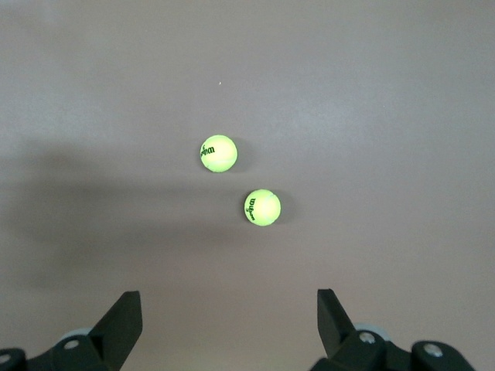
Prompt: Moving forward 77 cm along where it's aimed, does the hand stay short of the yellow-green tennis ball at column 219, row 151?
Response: no

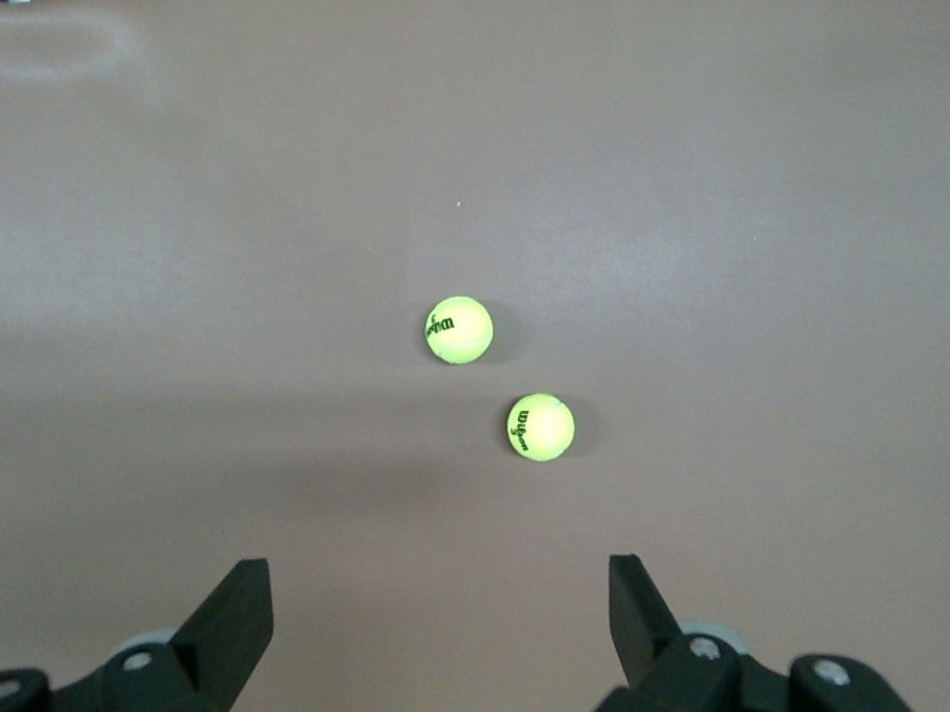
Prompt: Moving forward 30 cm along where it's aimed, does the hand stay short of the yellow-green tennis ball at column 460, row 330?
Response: yes

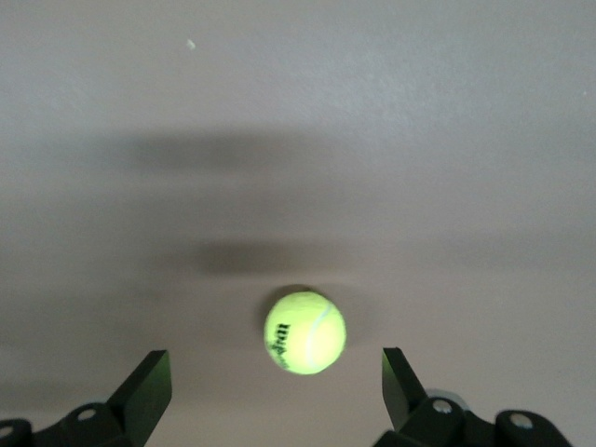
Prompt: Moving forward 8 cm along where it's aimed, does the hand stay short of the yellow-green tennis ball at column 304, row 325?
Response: yes

